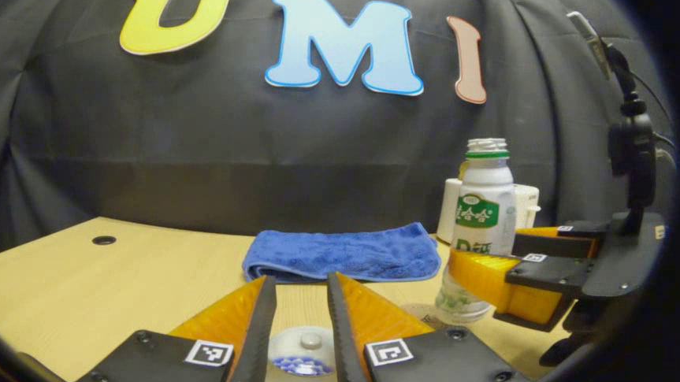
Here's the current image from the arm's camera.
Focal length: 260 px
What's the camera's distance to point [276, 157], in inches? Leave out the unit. 21.5
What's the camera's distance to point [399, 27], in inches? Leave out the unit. 21.7
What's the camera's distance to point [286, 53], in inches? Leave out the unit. 19.8
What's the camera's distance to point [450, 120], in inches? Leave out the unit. 24.8
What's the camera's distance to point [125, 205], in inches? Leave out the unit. 19.1
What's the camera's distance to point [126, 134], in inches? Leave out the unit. 16.9
